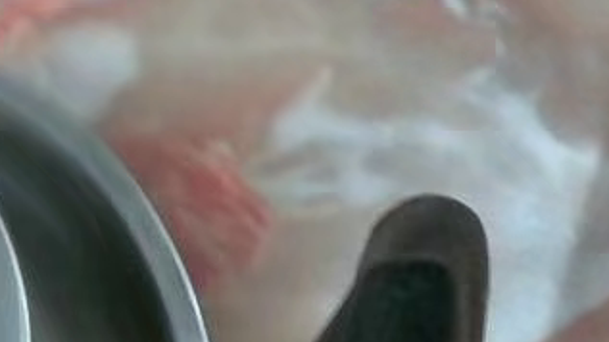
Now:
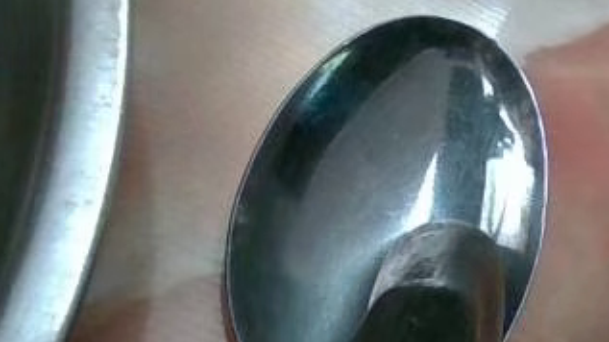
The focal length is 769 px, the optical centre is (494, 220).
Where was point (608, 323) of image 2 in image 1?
out of view
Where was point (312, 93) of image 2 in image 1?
out of view
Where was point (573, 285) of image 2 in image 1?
out of view
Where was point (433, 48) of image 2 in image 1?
out of view
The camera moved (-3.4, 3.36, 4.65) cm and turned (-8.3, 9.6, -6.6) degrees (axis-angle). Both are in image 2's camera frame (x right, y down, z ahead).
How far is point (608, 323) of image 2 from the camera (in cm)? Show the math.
Match in image 1: out of view, so can't triangulate
Depth by eye: about 12.4 cm
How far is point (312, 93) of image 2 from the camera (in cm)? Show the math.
Match in image 1: out of view, so can't triangulate
Depth by eye: about 11.8 cm
